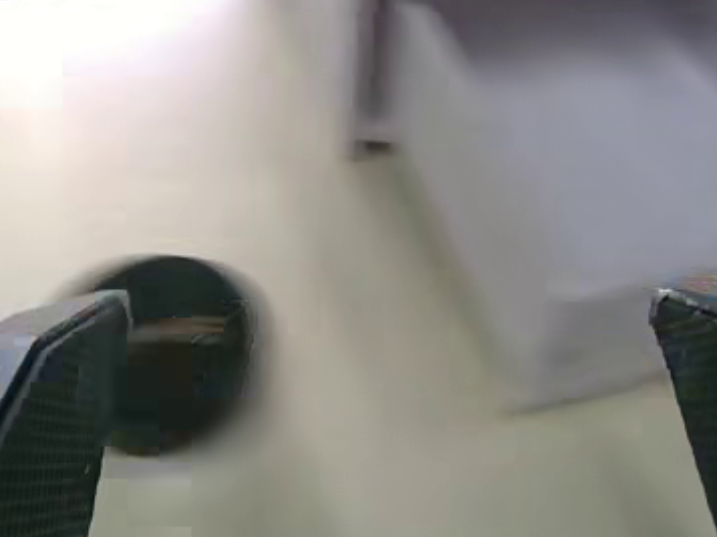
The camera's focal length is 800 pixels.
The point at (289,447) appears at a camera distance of 0.192 m.
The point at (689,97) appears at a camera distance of 0.266 m.
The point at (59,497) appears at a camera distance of 0.075 m.
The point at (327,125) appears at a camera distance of 0.269 m.
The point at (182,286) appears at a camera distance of 0.193 m.
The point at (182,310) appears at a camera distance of 0.188 m.
